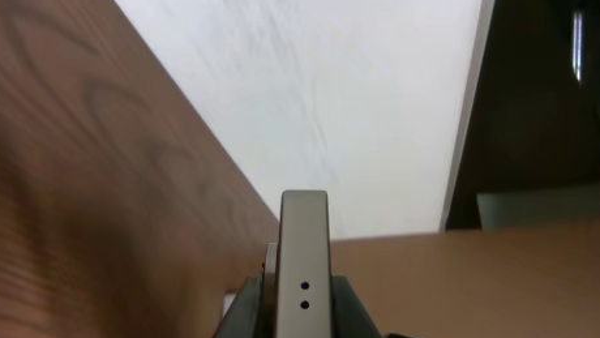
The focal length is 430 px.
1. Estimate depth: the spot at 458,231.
Approx. 38.7 in.
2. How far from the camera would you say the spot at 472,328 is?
Approx. 34.5 in.
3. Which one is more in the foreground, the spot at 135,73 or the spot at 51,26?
The spot at 51,26.
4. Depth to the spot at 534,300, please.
Approx. 33.8 in.
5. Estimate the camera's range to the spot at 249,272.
Approx. 30.5 in.
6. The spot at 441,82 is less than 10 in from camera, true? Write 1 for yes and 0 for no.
0
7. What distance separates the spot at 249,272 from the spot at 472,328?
Approx. 18.8 in.
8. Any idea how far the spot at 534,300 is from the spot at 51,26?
Approx. 36.9 in.
